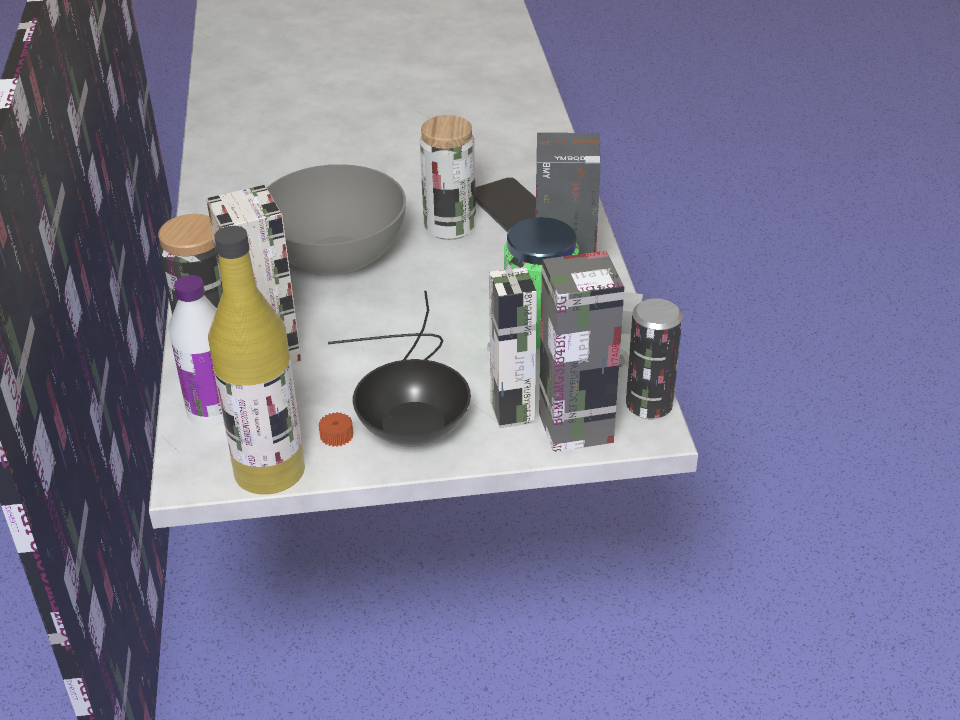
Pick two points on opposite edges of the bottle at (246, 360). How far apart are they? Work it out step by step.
True size ≈ 7.3 cm
Opposite edges: (213, 366), (288, 353)
Apparent size = √((288 − 213)² + (366 − 353)²) = 76 px
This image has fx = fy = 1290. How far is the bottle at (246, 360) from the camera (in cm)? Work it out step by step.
Depth = focal length × true size ÷ apparent size = 1290 × 7.3 ÷ 76 = 123.9 cm
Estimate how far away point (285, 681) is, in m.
1.951
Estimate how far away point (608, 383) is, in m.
1.346
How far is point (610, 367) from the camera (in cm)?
133.2
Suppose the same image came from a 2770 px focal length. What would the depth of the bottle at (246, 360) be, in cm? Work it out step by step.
Depth = focal length × true size ÷ apparent size = 2770 × 7.3 ÷ 76 = 266.1 cm
